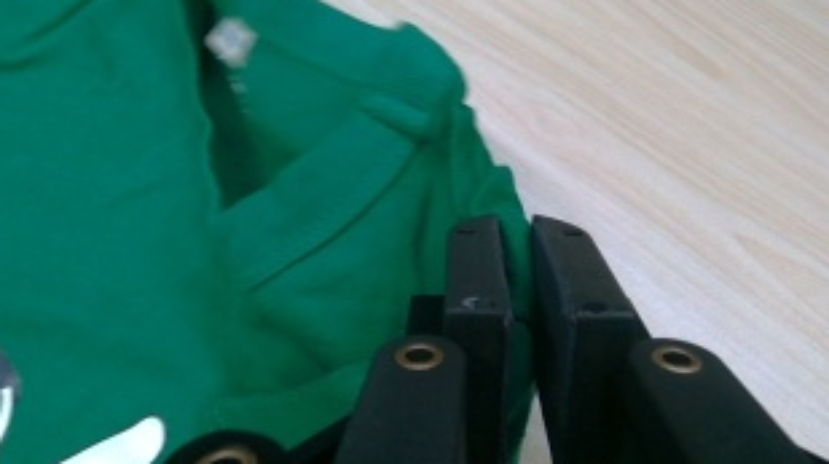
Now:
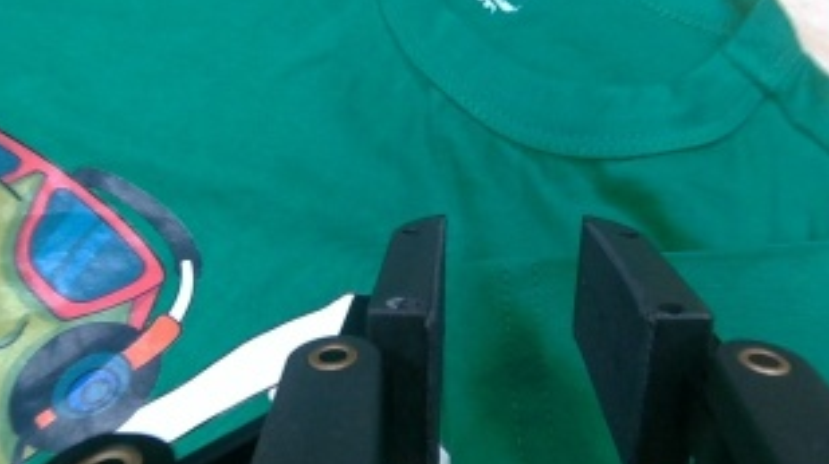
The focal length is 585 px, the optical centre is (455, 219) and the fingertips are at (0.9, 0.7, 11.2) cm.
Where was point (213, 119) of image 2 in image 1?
[38, 250]
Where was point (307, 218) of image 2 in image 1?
[119, 347]
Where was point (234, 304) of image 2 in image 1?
[47, 429]
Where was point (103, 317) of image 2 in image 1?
out of view
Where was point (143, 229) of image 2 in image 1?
out of view
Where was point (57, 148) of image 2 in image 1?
out of view
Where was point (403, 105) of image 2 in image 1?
[214, 237]
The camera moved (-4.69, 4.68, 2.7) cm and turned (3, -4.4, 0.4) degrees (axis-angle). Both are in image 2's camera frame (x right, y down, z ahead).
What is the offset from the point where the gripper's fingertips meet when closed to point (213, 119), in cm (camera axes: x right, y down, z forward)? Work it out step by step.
Match in image 1: (38, 250)
Lens distortion: small
With the camera's turn undone = (38, 250) rotated by (-3, 4.4, -0.4) degrees = (101, 281)
Disparity in y = 281 - 119 = 162 px
Pixels from centre = 281 - 219 = 62 px
Depth = (focal length · move down - pixels from centre · move ahead) / disparity = (585 · 4.68 - 62 · 2.7) / 162 = (2737.8 - 167.4) / 162 = 2570.4 / 162 = 15.9 cm
Right of the camera = (x - centre x) · depth / focal length = (213 - 455) · 15.9 / 585 = -6.6 cm
Down from the camera = (y - centre y) · depth / focal length = (119 - 219) · 15.9 / 585 = -2.7 cm
Offset = (right, down, depth) - fingertips = (-6.6, -2.7, 15.9) - (0.9, 0.7, 11.2) = (-7.5, -3.4, 4.7) cm
Between the fingers? no
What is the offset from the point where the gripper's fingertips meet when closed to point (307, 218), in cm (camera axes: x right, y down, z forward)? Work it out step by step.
Match in image 1: (119, 347)
Lens distortion: small
With the camera's turn undone = (119, 347) rotated by (-3, 4.4, -0.4) degrees = (174, 376)
Disparity in y = 376 - 218 = 158 px
Pixels from centre = 376 - 219 = 157 px
Depth = (focal length · move down - pixels from centre · move ahead) / disparity = (585 · 4.68 - 157 · 2.7) / 158 = (2737.8 - 423.9) / 158 = 2313.9 / 158 = 14.6 cm
Right of the camera = (x - centre x) · depth / focal length = (307 - 455) · 14.6 / 585 = -3.7 cm
Down from the camera = (y - centre y) · depth / focal length = (218 - 219) · 14.6 / 585 = 0.0 cm
Offset = (right, down, depth) - fingertips = (-3.7, 0.0, 14.6) - (0.9, 0.7, 11.2) = (-4.6, -0.7, 3.4) cm
Between the fingers? no
